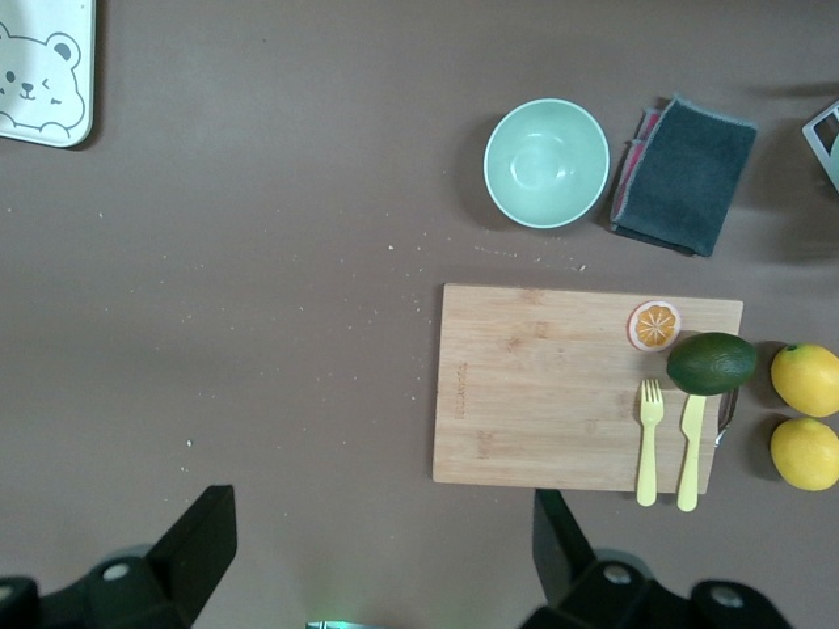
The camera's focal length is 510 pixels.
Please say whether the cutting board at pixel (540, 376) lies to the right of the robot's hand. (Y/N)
Y
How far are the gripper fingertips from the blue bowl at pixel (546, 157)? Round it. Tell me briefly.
Approximately 17 inches.
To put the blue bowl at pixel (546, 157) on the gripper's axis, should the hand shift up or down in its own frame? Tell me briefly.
You'd move up.
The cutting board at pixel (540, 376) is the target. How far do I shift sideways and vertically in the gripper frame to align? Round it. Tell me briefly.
It's 6 inches to the right and 2 inches down.
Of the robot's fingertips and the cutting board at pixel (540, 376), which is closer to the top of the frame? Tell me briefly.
The cutting board at pixel (540, 376) is nearer the top of the frame than the robot's fingertips.
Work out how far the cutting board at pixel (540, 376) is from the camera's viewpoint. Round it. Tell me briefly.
I'd say 22 inches.
